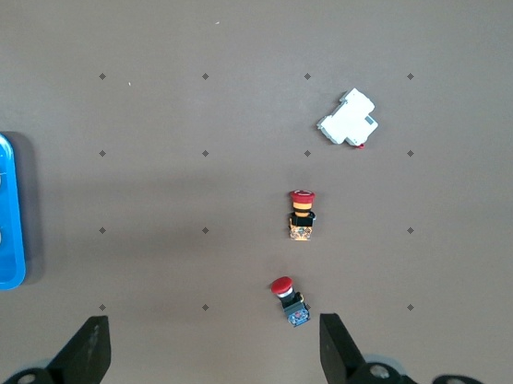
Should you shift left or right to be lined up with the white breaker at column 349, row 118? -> Right, judging by the image.
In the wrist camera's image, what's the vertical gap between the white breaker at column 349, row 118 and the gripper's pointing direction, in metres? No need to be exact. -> 0.13 metres up in the wrist view.
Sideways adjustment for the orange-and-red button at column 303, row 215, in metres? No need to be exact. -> That's 0.12 metres right.
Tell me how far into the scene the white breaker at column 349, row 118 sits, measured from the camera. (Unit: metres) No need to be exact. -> Its depth is about 0.54 metres.
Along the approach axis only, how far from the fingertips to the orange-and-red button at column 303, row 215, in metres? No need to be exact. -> Looks like 0.40 metres.
